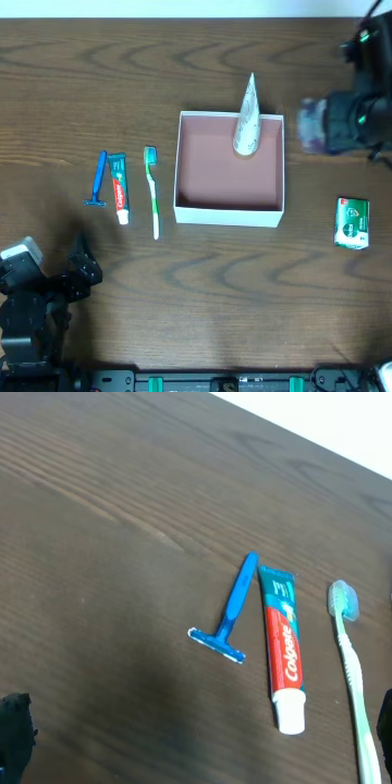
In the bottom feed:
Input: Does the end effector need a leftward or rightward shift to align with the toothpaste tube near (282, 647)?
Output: right
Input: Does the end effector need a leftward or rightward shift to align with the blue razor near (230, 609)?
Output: right
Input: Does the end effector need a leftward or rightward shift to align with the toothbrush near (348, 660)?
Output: right
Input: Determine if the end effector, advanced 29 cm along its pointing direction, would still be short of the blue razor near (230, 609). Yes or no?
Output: no
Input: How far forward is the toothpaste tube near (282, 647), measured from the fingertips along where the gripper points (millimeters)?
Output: 148
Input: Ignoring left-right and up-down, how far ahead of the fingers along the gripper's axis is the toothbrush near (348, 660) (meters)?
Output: 0.167
